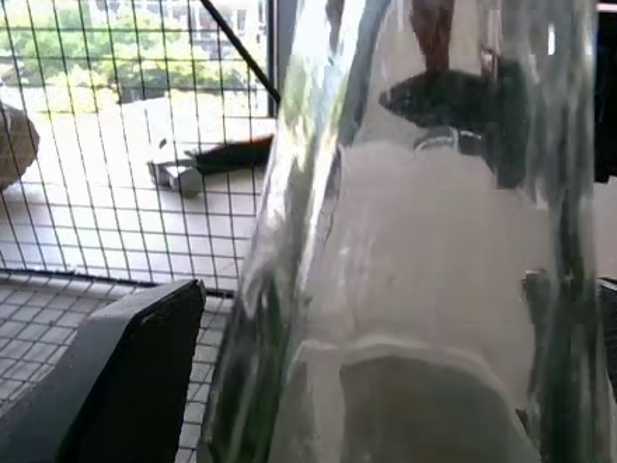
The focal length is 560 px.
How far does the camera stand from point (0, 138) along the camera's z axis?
433mm

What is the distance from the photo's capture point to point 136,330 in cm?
7.2

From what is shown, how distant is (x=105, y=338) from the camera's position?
0.230ft

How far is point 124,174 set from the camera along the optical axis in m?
0.49

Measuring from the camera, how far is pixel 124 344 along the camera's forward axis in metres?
0.07

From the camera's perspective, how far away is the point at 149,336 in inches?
2.94

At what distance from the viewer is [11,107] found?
1.503ft

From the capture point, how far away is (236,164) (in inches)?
20.27
